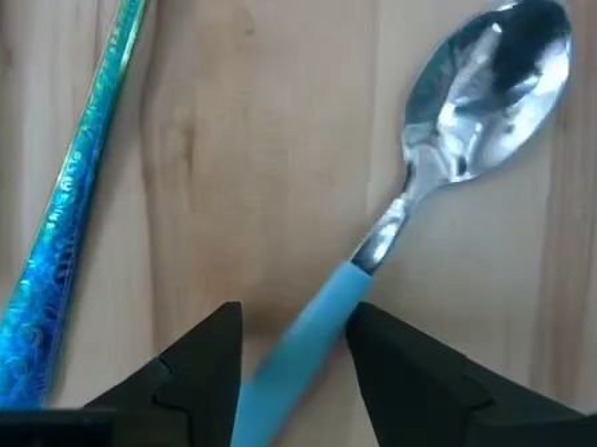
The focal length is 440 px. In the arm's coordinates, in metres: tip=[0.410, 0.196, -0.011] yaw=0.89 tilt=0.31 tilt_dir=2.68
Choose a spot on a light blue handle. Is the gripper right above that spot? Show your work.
Light blue handle: pixel (272, 394)
Where the gripper would land: (299, 320)
Offset right in the image ≈ -0.007 m
Offset up in the image ≈ -0.016 m
Image right, in the arm's axes = (cos(yaw), sin(yaw)) = (cos(0.89), sin(0.89)) = (0.629, 0.777)
Image up, in the arm's axes = (-sin(yaw), cos(yaw)) = (-0.777, 0.629)
Move = offset right * image right + offset up * image up = -0.007 * (0.629, 0.777) + (-0.016) * (-0.777, 0.629) = (0.008, -0.016) m
Goal = tip + move = (0.410, 0.196) + (0.008, -0.016) = (0.418, 0.180) m
Length of the move = sqrt(0.008^2 + (-0.016)^2) = 0.018 m
Lined up (within 0.02 m)? 0.018 < 0.02, so yes
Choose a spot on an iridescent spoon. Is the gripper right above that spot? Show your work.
Iridescent spoon: pixel (12, 380)
Where the gripper would land: (299, 320)
Offset right in the image ≈ -0.070 m
Offset up in the image ≈ -0.013 m
Image right, in the arm's axes = (cos(yaw), sin(yaw)) = (cos(0.89), sin(0.89)) = (0.629, 0.777)
Image up, in the arm's axes = (-sin(yaw), cos(yaw)) = (-0.777, 0.629)
Move = offset right * image right + offset up * image up = -0.070 * (0.629, 0.777) + (-0.013) * (-0.777, 0.629) = (-0.034, -0.063) m
Goal = tip + move = (0.410, 0.196) + (-0.034, -0.063) = (0.376, 0.133) m
Length of the move = sqrt((-0.034)^2 + (-0.063)^2) = 0.072 m
Lined up (within 0.02 m)? 0.072 >= 0.02, so no
